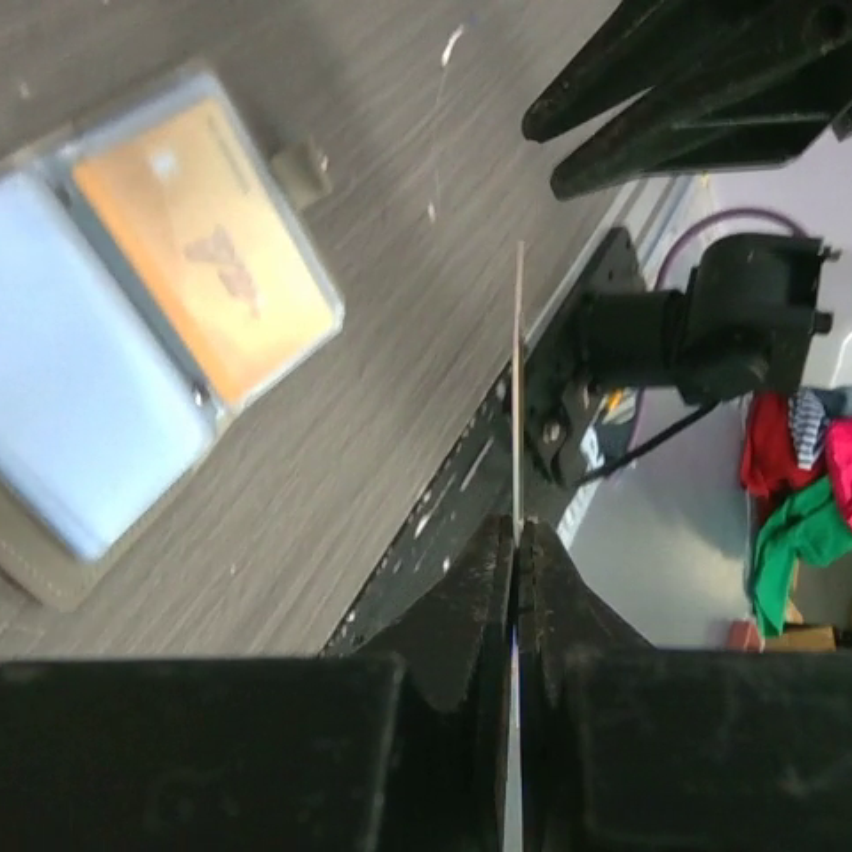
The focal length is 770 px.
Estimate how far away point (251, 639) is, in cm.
28.3
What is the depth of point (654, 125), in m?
0.20
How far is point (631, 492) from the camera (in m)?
0.57
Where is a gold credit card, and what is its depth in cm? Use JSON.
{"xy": [171, 185], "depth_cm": 23.7}
